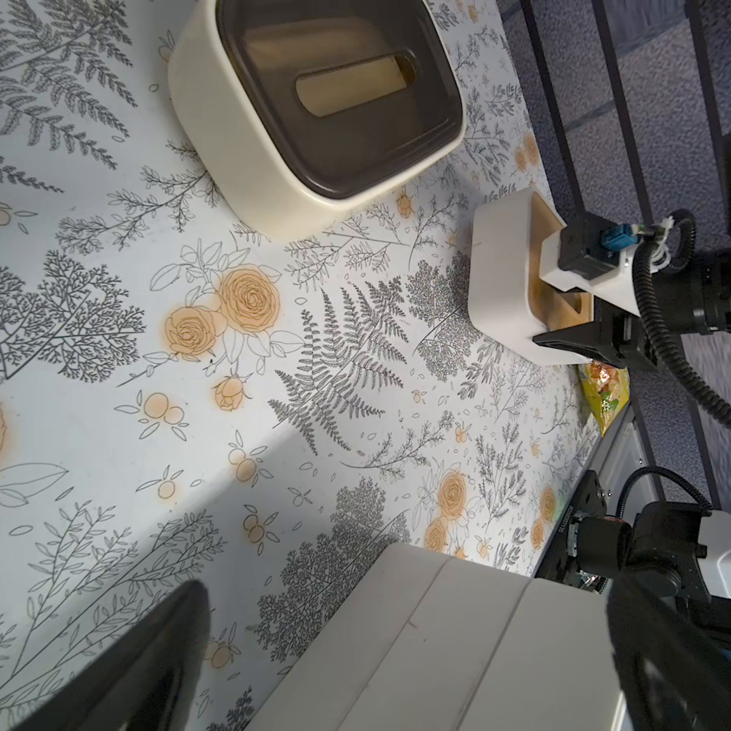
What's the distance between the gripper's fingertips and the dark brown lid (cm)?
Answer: 28.2
